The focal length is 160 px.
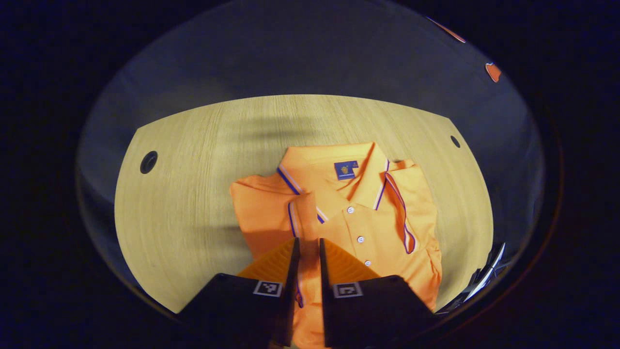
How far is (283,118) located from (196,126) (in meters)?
0.192

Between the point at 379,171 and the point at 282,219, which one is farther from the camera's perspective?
the point at 379,171

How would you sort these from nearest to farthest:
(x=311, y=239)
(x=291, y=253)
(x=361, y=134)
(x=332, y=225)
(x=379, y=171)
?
(x=291, y=253), (x=311, y=239), (x=332, y=225), (x=379, y=171), (x=361, y=134)

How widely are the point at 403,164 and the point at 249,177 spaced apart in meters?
0.261

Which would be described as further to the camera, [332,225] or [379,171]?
[379,171]

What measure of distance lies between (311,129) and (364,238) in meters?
0.220

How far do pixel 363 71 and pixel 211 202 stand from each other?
386 millimetres

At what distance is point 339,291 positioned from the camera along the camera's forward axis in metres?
0.060

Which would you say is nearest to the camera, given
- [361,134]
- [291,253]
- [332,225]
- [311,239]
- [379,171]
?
[291,253]

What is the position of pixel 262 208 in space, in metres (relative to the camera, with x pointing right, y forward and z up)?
(-0.061, 0.187, -0.044)

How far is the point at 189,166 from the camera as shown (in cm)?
20.8

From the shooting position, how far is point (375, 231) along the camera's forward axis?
19.6 centimetres

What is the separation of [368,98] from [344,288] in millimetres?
425

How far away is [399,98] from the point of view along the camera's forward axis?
1.051ft

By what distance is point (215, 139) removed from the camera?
23.6 cm

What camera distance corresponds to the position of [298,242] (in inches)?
5.58

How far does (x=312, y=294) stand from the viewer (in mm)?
137

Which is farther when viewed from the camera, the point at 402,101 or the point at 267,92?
the point at 402,101

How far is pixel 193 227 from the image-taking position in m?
0.168

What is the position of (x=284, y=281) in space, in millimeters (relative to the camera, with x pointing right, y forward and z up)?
(-16, 75, -73)

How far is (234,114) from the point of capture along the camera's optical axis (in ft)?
0.873

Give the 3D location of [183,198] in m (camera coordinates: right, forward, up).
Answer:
(-0.201, 0.184, -0.036)

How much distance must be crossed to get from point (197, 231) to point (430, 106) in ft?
2.234
